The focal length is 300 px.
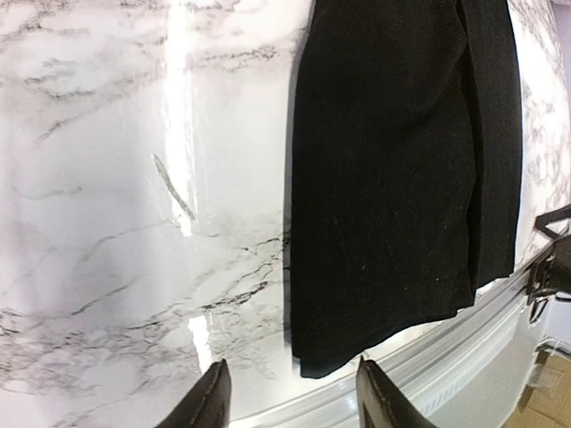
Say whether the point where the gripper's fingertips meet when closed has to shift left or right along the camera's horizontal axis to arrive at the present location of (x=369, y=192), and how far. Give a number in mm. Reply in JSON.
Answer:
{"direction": "right", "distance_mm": 37}

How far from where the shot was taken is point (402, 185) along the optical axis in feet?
0.501

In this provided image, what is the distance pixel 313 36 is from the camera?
0.382 feet

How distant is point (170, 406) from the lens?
0.117m

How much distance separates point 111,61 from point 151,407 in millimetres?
148

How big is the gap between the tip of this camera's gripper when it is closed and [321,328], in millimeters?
50

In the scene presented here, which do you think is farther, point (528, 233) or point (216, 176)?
point (528, 233)

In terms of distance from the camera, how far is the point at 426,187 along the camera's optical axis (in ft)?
0.522

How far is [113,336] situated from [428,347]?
21.8 cm

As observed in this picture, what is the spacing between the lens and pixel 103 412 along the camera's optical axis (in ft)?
0.331

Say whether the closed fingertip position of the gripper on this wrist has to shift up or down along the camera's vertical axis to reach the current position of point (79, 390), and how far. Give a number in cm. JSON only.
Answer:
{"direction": "down", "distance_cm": 2.2}

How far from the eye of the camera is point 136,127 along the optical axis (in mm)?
96

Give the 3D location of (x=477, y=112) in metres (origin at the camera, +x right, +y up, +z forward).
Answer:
(0.124, 0.071, 0.165)

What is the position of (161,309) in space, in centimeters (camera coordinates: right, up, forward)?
(-5.2, -3.6, 11.0)

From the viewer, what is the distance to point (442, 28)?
0.151 m

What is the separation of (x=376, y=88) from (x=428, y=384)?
246 mm

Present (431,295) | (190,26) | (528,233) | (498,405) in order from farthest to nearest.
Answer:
(498,405)
(528,233)
(431,295)
(190,26)

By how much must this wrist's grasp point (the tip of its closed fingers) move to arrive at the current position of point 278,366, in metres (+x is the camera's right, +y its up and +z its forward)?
(-0.007, -0.021, 0.049)

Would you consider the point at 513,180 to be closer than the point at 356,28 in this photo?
No

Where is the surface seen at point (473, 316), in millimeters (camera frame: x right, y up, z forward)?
(175, -93, 243)

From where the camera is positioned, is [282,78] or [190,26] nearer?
[190,26]

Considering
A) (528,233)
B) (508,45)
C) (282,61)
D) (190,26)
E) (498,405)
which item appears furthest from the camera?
(498,405)

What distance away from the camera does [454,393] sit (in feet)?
0.875

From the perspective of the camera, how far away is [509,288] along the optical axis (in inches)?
11.32

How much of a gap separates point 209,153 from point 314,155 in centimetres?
4.5

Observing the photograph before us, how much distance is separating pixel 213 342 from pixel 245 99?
105 mm

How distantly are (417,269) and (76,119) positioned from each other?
0.585 feet
